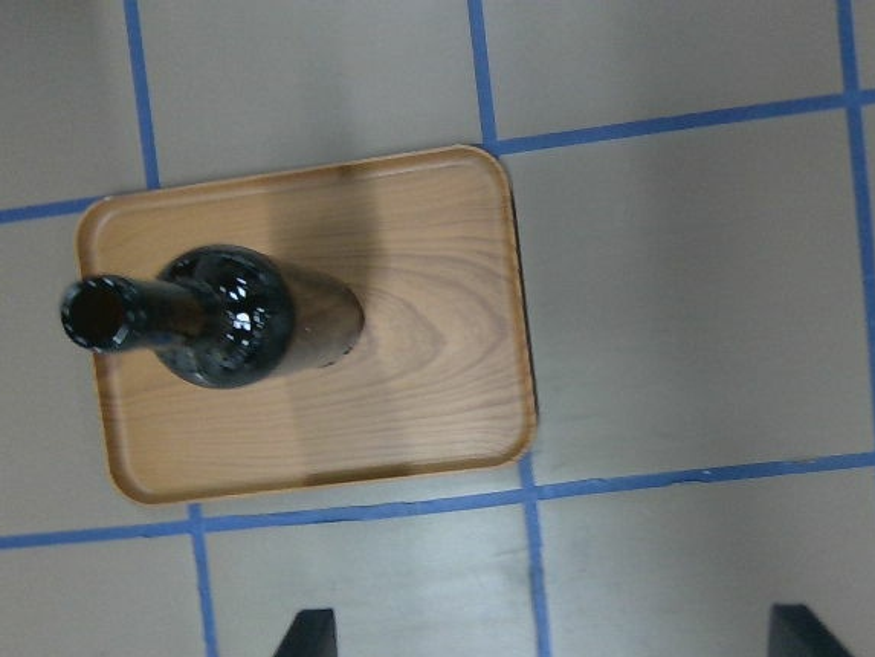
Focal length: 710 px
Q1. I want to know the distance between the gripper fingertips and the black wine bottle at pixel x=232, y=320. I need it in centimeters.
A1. The distance separating the black wine bottle at pixel x=232, y=320 from the fingertips is 22.3 cm.

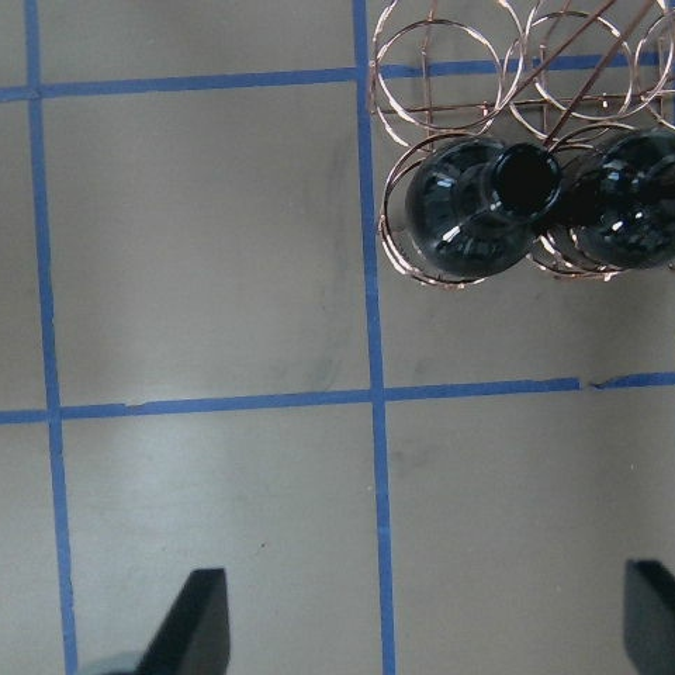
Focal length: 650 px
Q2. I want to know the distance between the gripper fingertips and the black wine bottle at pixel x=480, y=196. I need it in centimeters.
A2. The distance separating the black wine bottle at pixel x=480, y=196 from the fingertips is 14.2 cm.

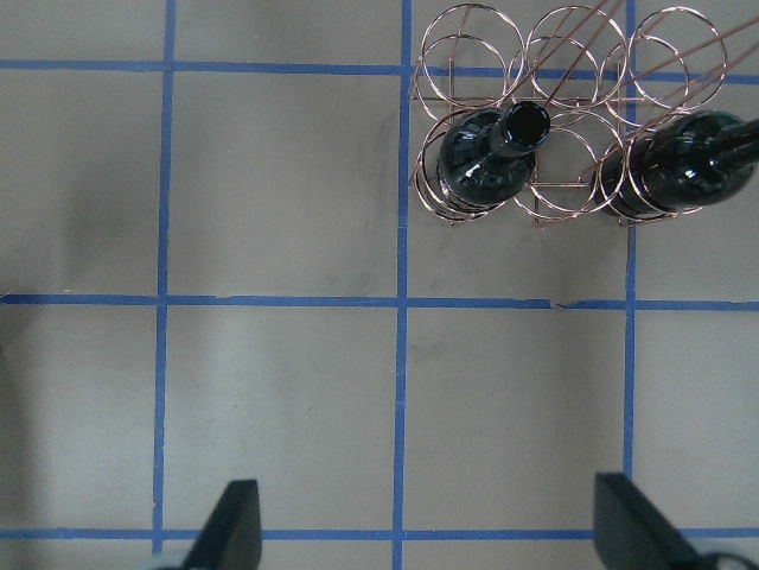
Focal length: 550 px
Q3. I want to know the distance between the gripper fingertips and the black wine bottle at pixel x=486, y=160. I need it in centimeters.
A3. The distance separating the black wine bottle at pixel x=486, y=160 from the fingertips is 26.8 cm.

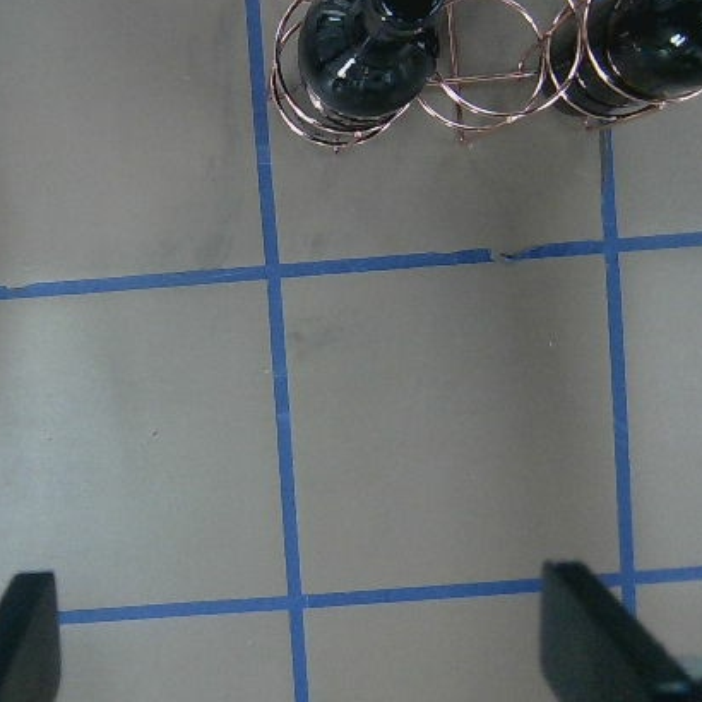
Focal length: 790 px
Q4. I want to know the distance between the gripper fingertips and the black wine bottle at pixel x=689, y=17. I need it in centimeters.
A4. The distance separating the black wine bottle at pixel x=689, y=17 from the fingertips is 35.3 cm.

